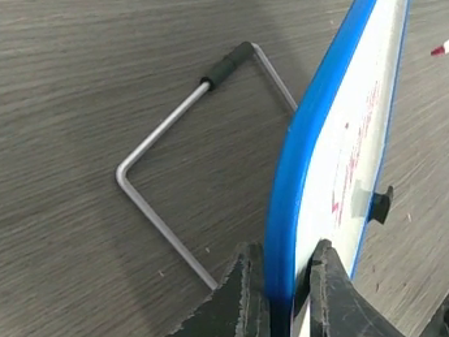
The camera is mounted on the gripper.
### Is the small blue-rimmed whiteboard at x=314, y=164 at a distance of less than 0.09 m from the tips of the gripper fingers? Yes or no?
yes

